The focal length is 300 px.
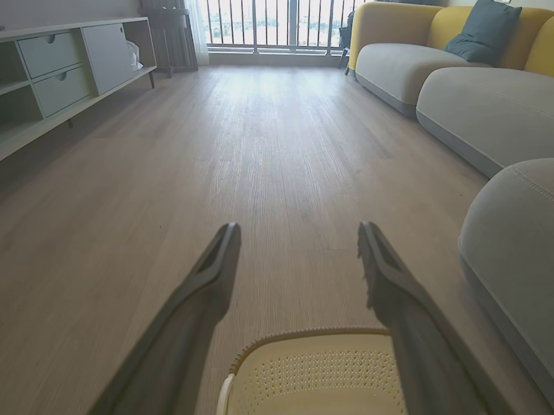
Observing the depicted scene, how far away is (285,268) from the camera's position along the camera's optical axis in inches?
31.12

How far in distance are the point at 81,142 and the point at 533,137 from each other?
1.891m

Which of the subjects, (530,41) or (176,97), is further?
(176,97)

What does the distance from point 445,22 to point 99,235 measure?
2.713 meters

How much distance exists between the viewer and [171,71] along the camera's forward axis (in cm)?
289.7

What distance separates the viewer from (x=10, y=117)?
1.178 meters

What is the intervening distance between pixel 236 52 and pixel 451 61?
2.481m

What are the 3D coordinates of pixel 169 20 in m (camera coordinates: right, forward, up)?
(-0.980, 2.771, 1.712)

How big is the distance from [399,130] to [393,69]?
1.814 feet

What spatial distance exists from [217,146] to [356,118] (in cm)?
90.6

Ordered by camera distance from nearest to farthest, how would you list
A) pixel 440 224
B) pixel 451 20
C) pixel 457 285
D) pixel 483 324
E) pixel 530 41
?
pixel 483 324 < pixel 457 285 < pixel 440 224 < pixel 530 41 < pixel 451 20

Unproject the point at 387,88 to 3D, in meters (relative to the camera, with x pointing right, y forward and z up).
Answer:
(0.761, 2.007, 0.827)

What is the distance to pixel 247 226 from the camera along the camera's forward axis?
0.947 metres

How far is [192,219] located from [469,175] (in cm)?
110.9

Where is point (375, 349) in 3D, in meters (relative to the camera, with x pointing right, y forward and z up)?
(0.157, 0.479, -0.229)

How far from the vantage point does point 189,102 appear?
2122mm

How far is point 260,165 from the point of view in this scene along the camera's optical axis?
4.261 ft

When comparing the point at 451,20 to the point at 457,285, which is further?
the point at 451,20

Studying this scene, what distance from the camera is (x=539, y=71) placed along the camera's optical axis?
1.400m

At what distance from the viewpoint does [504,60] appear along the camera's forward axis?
1568 millimetres

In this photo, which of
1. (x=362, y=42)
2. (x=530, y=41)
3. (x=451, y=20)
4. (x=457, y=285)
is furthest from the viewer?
(x=362, y=42)

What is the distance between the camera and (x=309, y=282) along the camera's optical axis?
0.749 m
